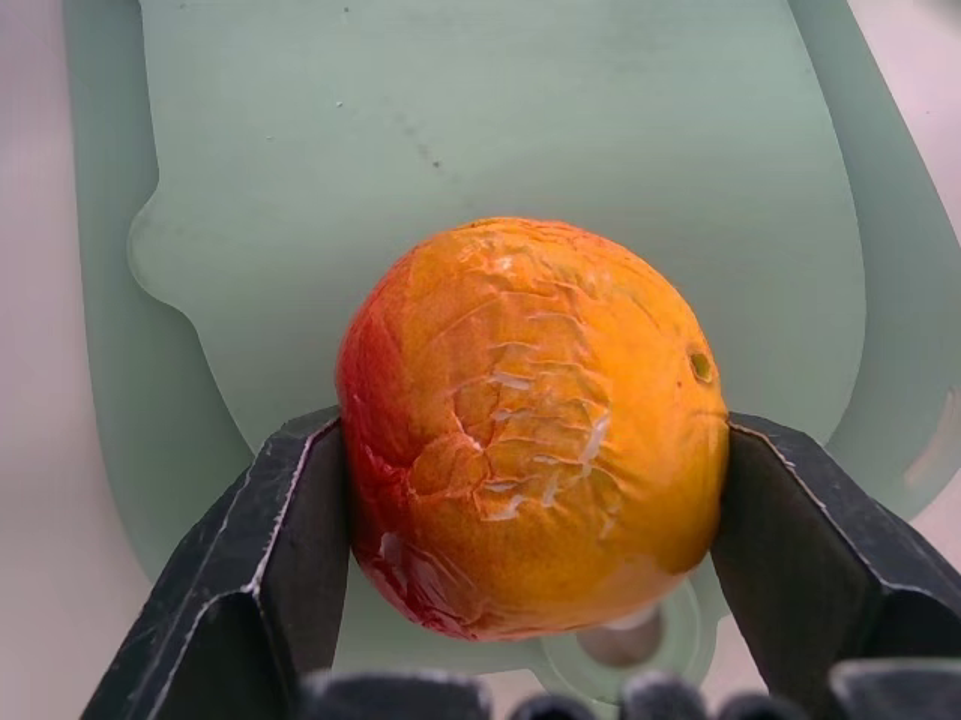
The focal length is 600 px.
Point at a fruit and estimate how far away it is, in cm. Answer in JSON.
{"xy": [529, 386], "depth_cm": 7.3}
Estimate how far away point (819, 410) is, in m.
0.132
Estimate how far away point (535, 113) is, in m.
0.151
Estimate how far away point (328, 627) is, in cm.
7.6
